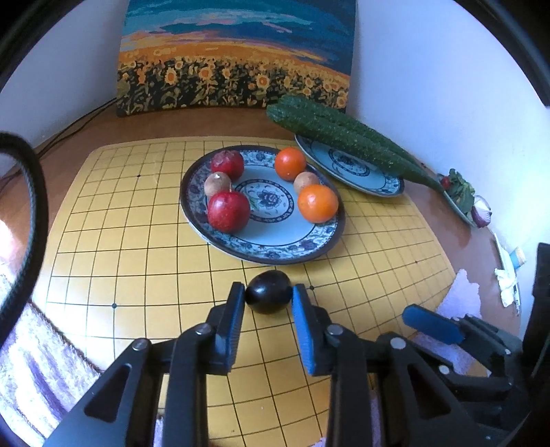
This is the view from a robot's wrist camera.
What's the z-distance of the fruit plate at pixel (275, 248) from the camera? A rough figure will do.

approximately 0.16 m

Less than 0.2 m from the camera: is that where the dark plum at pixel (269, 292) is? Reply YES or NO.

YES

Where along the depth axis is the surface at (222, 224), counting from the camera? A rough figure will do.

approximately 0.14 m

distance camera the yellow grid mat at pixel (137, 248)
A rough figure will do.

approximately 0.14 m

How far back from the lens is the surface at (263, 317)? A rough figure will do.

approximately 0.13 m

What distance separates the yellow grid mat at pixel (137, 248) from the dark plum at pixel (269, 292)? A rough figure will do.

approximately 0.10 m

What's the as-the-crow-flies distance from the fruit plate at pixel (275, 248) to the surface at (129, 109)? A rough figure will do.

approximately 0.35 m

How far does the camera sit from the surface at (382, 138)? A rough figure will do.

approximately 0.26 m

